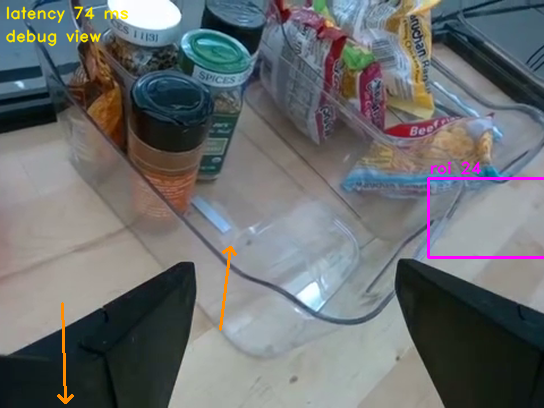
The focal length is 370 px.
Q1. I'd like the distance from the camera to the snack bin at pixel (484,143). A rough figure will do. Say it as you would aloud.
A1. Twenty-nine centimetres

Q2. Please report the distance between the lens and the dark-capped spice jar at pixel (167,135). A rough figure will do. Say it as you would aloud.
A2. Nineteen centimetres

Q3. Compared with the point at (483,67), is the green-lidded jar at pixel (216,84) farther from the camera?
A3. No

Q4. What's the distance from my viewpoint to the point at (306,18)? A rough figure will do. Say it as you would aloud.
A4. Thirty centimetres

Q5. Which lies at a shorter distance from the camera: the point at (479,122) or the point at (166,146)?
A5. The point at (166,146)

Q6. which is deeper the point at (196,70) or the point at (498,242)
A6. The point at (498,242)

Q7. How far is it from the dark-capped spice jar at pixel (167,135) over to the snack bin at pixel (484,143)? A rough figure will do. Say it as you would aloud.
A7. Twenty-four centimetres

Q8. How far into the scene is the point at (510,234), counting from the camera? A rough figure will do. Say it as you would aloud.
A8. Forty centimetres

